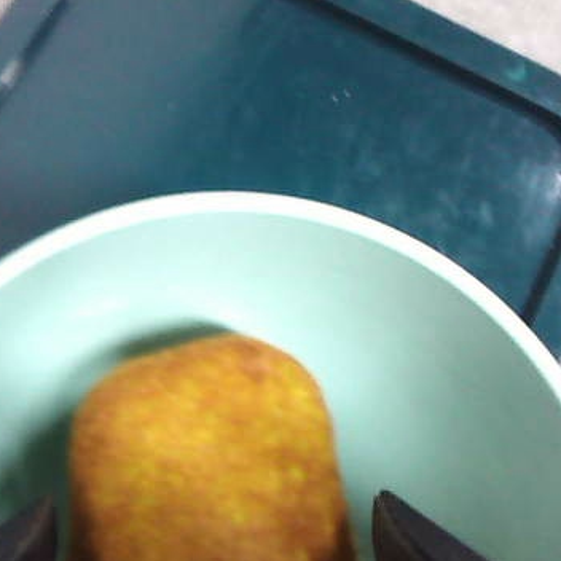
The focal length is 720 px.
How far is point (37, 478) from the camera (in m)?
0.151
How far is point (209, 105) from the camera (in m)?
0.188
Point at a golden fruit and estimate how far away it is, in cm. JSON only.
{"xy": [209, 523], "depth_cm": 11.7}
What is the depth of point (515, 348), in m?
0.120
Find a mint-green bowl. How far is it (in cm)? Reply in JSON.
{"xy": [459, 372], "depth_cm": 13.2}
